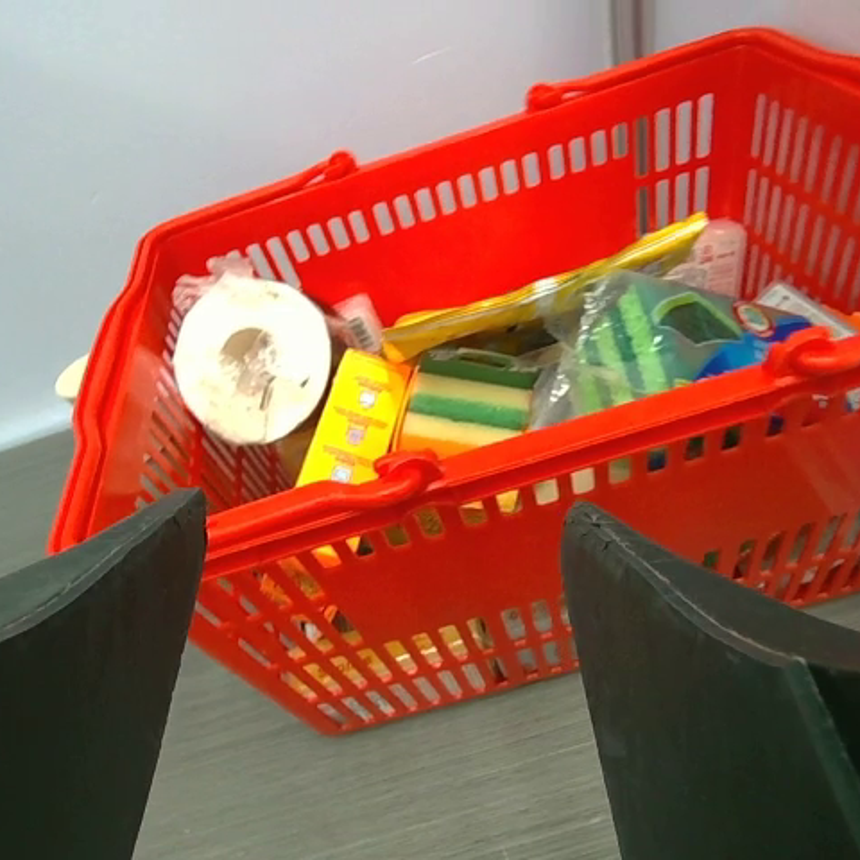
(1) What's the straight-line gap from fingertip to the red basket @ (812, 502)?
Solution: Approx. 0.259 meters
